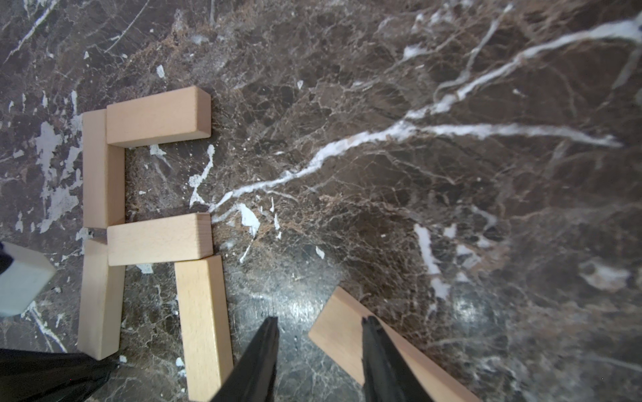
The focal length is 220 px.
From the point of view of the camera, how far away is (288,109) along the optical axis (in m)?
0.147

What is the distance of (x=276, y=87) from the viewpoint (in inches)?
5.88

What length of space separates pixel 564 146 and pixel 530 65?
0.040m

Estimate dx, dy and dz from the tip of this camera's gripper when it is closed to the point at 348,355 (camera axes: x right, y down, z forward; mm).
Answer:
(16, 27, 27)

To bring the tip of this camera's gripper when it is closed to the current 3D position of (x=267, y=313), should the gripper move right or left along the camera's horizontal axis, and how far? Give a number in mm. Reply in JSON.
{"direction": "left", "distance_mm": 35}

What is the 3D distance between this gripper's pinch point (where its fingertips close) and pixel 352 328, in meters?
0.034

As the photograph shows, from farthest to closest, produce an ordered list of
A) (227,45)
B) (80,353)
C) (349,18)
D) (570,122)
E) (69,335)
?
(69,335), (80,353), (227,45), (349,18), (570,122)

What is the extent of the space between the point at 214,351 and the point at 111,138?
0.169 metres

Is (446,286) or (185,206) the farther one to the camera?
(185,206)

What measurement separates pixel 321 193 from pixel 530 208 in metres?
0.107

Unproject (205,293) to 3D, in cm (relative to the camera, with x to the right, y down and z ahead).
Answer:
(-7.6, 5.8, 15.1)

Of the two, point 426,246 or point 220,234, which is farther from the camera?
point 220,234

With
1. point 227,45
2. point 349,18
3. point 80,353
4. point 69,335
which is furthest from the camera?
point 69,335

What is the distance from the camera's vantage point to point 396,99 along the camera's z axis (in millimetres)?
127

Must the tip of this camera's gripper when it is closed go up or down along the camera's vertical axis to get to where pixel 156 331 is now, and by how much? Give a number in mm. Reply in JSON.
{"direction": "down", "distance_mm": 49}

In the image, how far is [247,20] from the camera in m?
0.155

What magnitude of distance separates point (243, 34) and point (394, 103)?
11.4 centimetres

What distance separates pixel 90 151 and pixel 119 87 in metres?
0.057

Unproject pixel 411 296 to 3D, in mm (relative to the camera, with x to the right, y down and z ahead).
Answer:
(52, 50, 126)

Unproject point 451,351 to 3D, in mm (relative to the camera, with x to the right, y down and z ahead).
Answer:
(71, 75, 121)

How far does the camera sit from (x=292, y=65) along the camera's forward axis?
14.6 centimetres

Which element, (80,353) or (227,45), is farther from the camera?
(80,353)

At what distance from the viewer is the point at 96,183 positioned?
0.593 feet

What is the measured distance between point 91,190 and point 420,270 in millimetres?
252

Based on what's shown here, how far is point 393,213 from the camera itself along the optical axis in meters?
0.129

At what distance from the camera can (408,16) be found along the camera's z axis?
0.410 ft

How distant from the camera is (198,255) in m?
0.153
